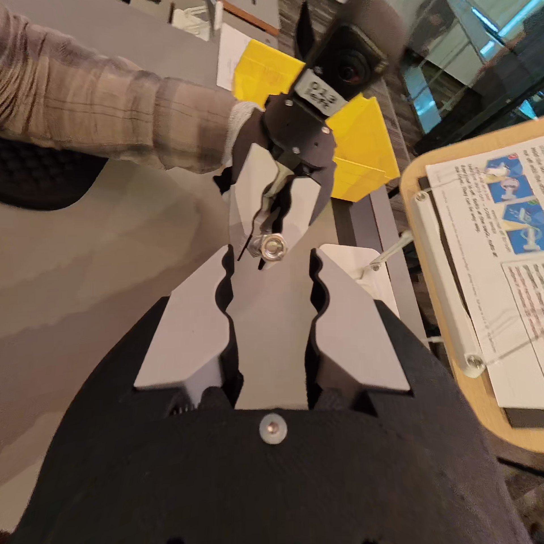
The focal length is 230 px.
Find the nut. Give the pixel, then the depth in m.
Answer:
[273,246], 0.141 m

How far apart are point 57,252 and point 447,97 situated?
576.8 centimetres

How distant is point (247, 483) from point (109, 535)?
0.074 ft

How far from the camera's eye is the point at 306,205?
7.67 inches

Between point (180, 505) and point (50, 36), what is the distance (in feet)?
1.236

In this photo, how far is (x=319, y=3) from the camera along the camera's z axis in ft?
11.562

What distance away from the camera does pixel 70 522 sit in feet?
0.124

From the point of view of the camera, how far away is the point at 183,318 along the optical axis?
0.082 meters

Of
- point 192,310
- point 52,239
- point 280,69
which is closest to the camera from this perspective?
point 192,310

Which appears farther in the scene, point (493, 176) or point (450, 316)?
point (493, 176)

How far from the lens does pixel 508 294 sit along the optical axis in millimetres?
235

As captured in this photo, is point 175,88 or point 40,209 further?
point 40,209

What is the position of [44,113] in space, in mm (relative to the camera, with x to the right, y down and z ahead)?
(-235, -164, 236)

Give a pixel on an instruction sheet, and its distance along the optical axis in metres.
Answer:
(485,265), 0.249 metres

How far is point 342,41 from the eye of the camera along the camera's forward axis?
0.136 m

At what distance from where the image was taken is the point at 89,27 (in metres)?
0.385

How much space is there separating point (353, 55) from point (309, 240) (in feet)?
0.963

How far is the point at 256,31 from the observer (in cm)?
138.7

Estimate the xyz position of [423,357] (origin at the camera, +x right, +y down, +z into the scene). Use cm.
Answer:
(4.6, 2.6, 7.0)
